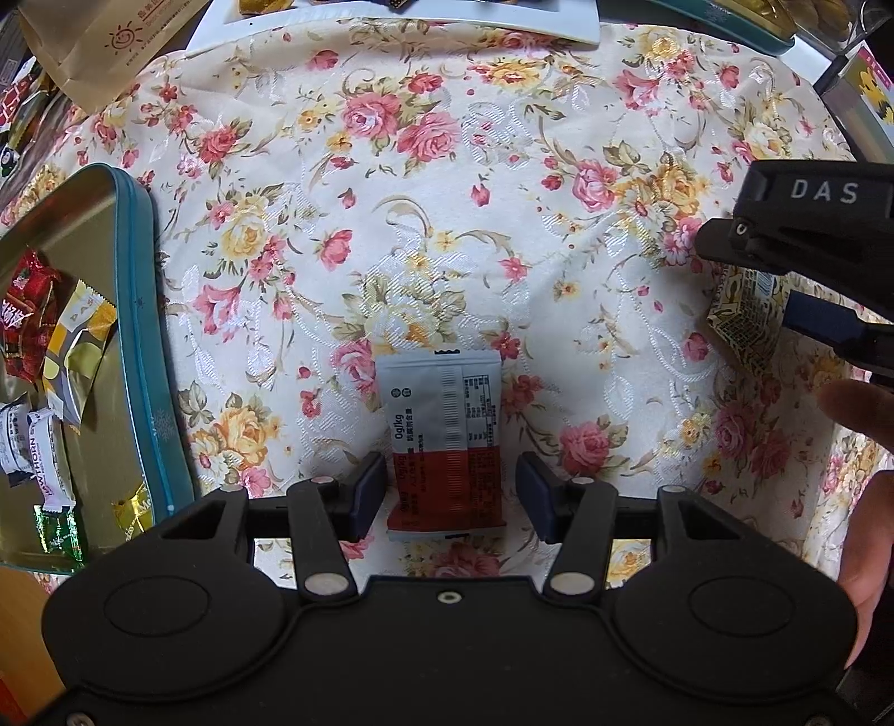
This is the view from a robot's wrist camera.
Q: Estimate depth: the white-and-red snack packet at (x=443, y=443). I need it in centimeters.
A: approximately 15.2 centimeters
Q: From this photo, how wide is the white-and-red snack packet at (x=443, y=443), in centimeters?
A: approximately 4.0 centimeters
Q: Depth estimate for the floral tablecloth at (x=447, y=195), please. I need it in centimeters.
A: approximately 16.9 centimeters
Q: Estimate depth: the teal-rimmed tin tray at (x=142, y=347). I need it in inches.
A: approximately 5.7 inches
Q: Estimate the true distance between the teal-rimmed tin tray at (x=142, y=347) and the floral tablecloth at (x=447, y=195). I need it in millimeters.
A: approximately 149 millimeters
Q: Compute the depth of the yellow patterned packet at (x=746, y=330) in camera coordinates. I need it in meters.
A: approximately 0.150 meters
